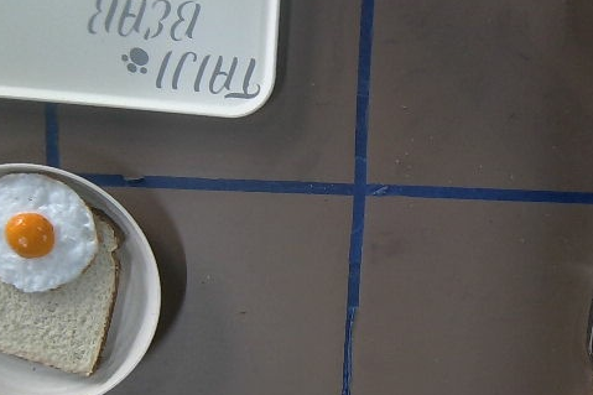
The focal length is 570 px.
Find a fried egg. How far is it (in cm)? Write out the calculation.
Location: (35, 234)
Edges: (35, 173), (35, 291)
Apparent size = 291 - 173 = 118 px
True size ~ 9.1 cm
Depth = focal length * true size / apparent size = 570 * 9.1 / 118 = 44.0 cm
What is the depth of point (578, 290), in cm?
50.1
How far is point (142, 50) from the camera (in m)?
0.44
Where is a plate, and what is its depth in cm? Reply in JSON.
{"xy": [1, 379], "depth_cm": 46.5}
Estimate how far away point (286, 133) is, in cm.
46.0
